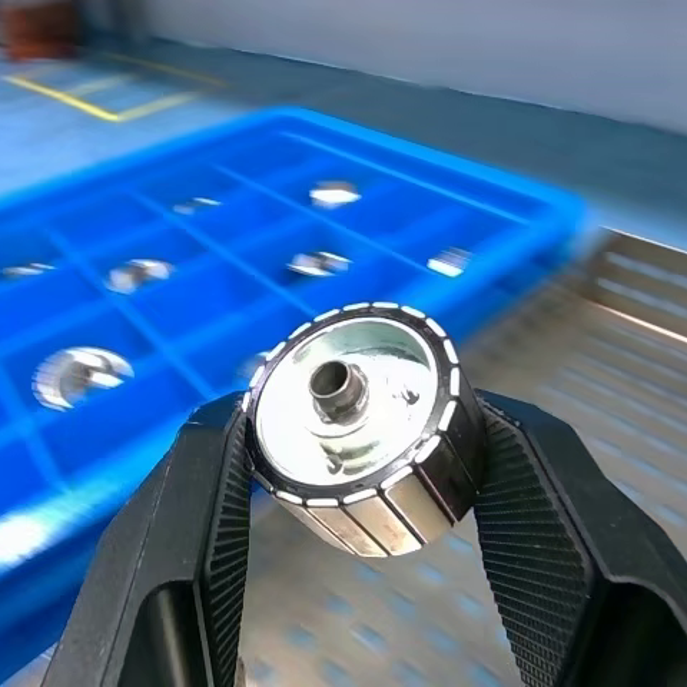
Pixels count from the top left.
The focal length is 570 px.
Input: Looking at this photo, what's the depth of the metal roller at 362,408? I need it in centimeters.
Output: 8.5
Input: For my lab report, what is the width of the metal roller at 362,408? I need it in centimeters.
Output: 3.4
